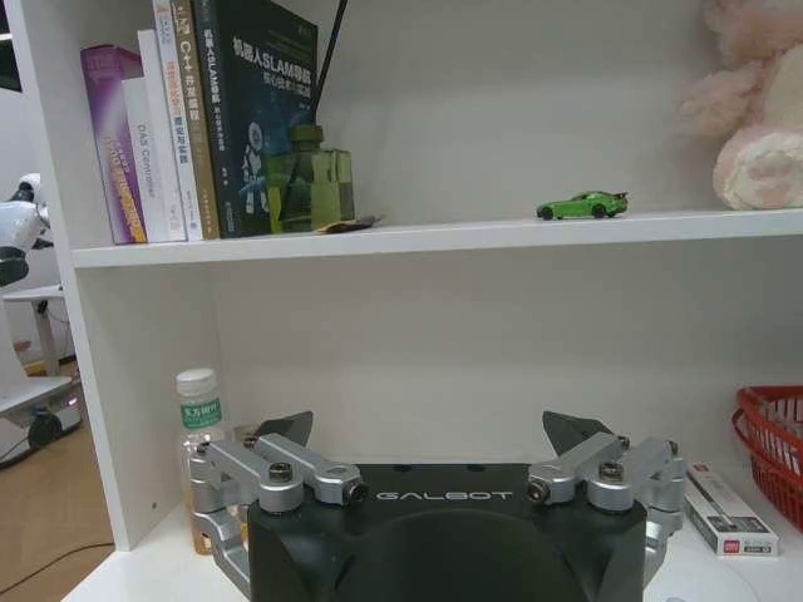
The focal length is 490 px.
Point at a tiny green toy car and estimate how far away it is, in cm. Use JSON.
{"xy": [582, 205], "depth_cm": 44.7}
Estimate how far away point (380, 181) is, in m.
0.660
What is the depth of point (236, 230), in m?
0.511
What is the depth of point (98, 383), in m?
0.521
